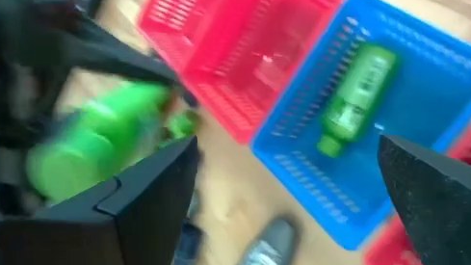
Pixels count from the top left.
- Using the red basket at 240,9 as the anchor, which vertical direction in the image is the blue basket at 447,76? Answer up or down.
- Down.
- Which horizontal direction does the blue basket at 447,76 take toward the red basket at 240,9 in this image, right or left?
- Left.
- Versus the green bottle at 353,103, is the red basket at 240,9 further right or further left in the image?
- Left.
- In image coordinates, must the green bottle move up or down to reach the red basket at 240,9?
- Up.
